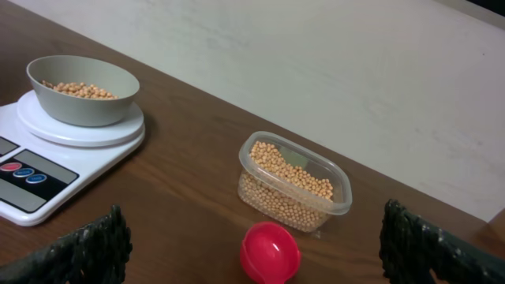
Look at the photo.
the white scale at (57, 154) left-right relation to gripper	left
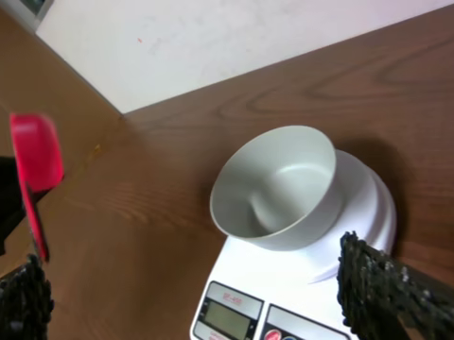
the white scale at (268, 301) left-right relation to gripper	right
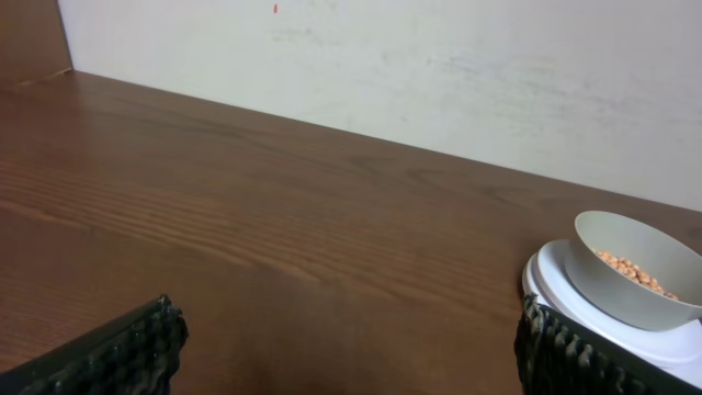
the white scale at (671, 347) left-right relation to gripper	right
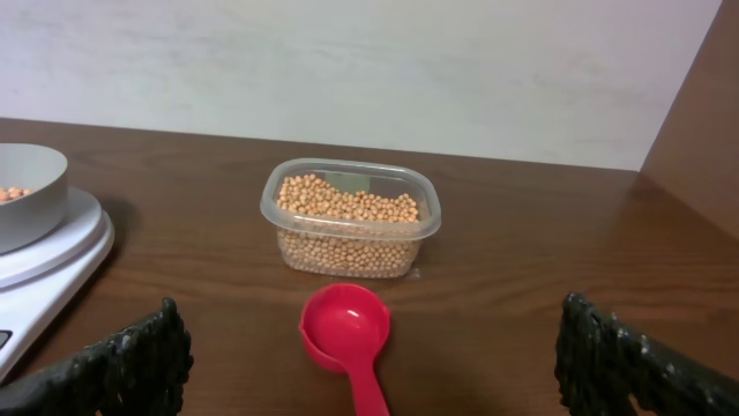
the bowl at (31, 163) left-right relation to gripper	left
